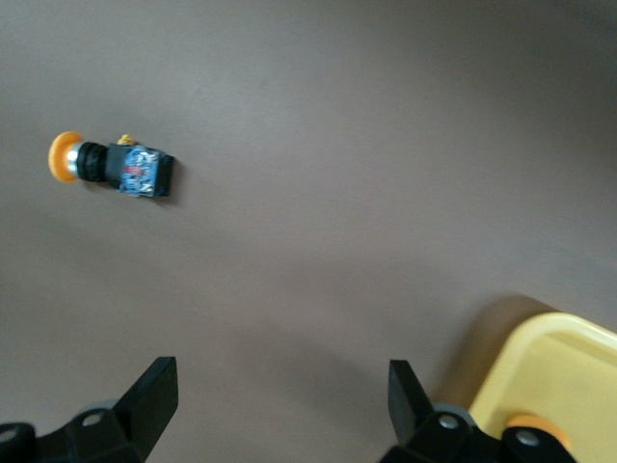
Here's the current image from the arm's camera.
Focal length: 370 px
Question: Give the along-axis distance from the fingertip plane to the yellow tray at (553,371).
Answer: Around 0.120 m to go.

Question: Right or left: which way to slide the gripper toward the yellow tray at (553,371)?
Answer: Looks like right.

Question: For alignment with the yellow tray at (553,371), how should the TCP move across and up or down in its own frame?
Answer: It's 0.204 m to the right and 0.064 m down in the gripper's frame.

